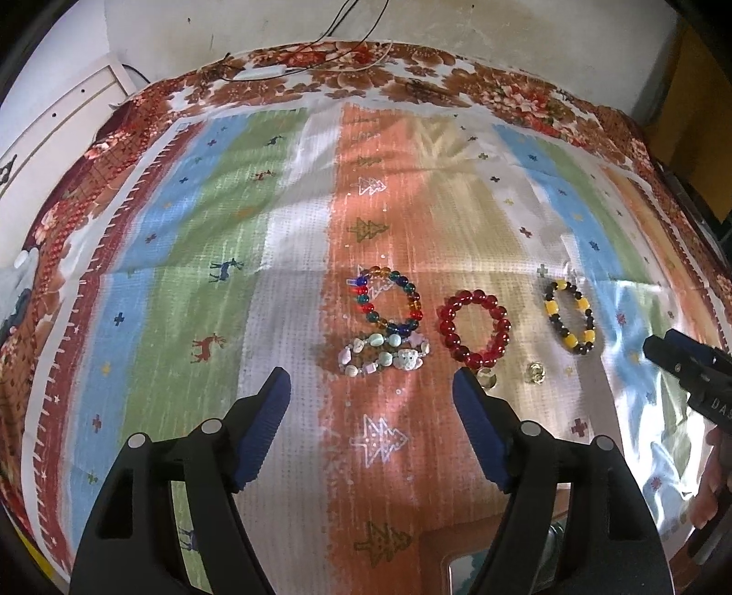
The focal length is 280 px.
<question>Give the depth of the floral cloth at pixel [411, 73] relative to the camera. No need to be exact.</question>
<answer>Approximately 55 cm</answer>
<question>quick q: the surface at [404, 378] farther from cam than the striped mat at pixel [293, 256]?</question>
<answer>No</answer>
<question>What distance is the surface at [217, 351] from the camera at? No need to be exact.</question>
<answer>Approximately 21 cm</answer>
<question>80 cm — is the surface at [348, 176] closer than that to the camera?</question>
<answer>Yes</answer>
<question>Which of these is closer to the viewer: the surface at [578, 216] or the surface at [434, 370]?</question>
<answer>The surface at [434, 370]</answer>
<question>Say how far the striped mat at pixel [293, 256] is from the floral cloth at pixel [411, 73]. No need to be exact.</question>
<answer>Approximately 65 cm</answer>
<question>I want to know how far the surface at [227, 220] is from the camera. No need to be exact.</question>
<answer>Approximately 28 cm</answer>
<question>Distance of the surface at [363, 350] from the lens? No need to be exact.</question>
<answer>Approximately 22 cm</answer>
